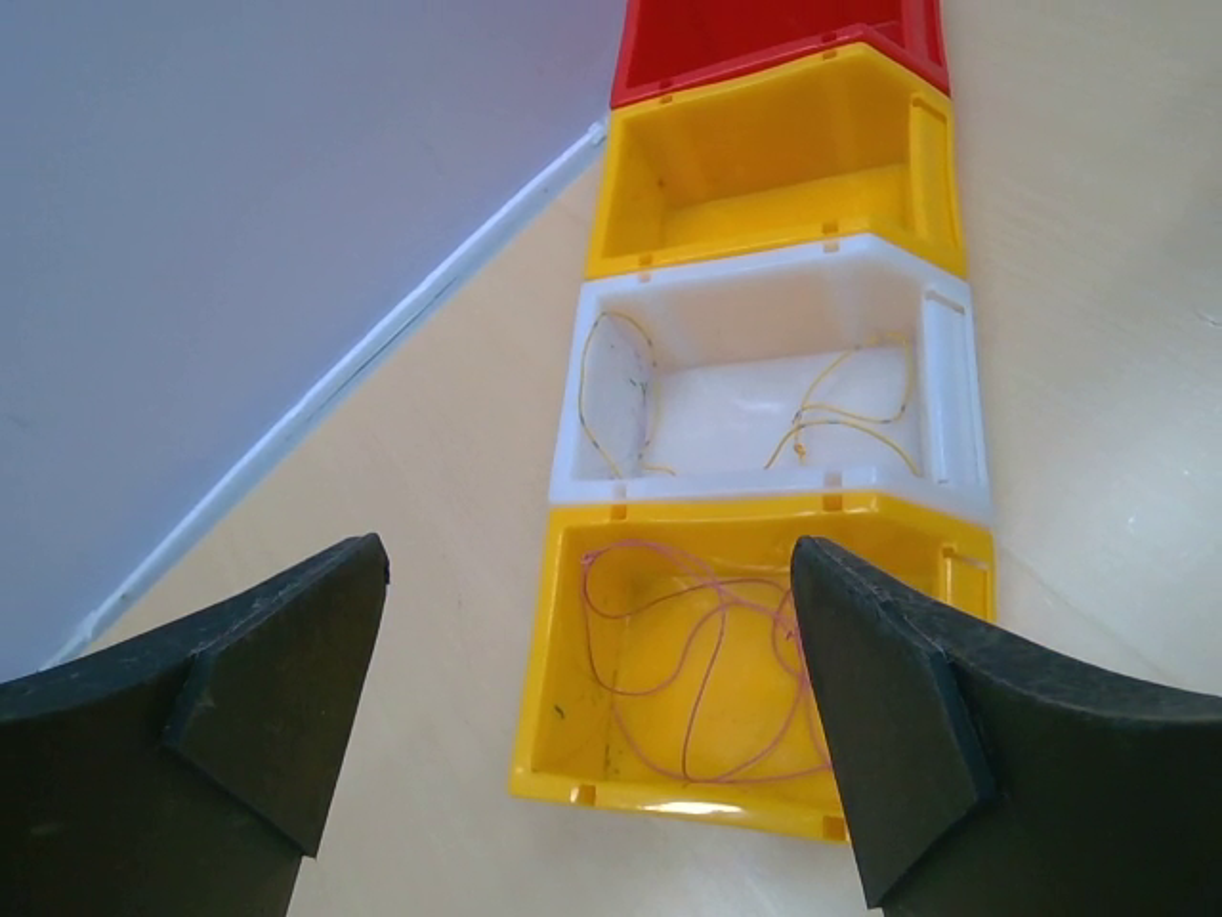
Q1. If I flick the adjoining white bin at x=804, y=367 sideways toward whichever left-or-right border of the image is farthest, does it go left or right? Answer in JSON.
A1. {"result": "left"}

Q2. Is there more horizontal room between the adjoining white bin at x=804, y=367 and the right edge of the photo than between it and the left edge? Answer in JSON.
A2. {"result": "no"}

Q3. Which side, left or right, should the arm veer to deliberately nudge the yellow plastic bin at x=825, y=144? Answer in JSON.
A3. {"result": "right"}

